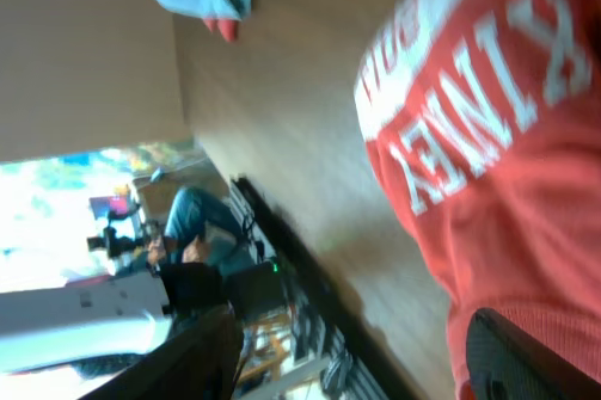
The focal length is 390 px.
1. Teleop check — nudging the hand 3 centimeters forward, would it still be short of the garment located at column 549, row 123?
Yes.
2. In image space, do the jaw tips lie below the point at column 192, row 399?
No.
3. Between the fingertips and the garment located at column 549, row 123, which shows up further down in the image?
In the image, the fingertips appear further down.
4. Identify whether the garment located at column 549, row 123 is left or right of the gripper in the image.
Relative to the end effector, the garment located at column 549, row 123 falls on the right.
